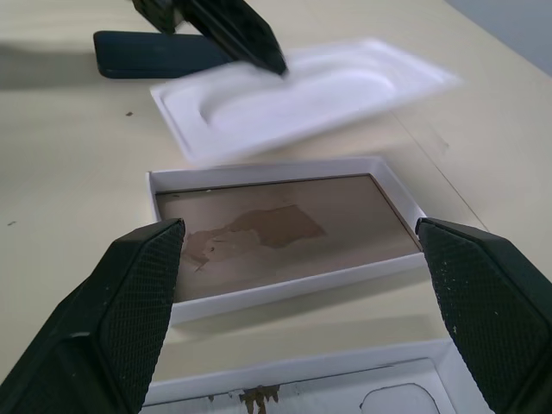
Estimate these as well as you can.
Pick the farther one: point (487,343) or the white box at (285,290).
The white box at (285,290) is deeper.
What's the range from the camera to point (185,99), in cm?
It's 21.3 centimeters away.
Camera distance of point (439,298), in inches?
Somewhere near 3.5 inches.
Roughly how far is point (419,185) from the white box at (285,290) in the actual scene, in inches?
It comes to 6.7 inches.
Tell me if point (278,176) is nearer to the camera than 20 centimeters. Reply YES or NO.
NO
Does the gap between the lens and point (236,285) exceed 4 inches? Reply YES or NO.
YES
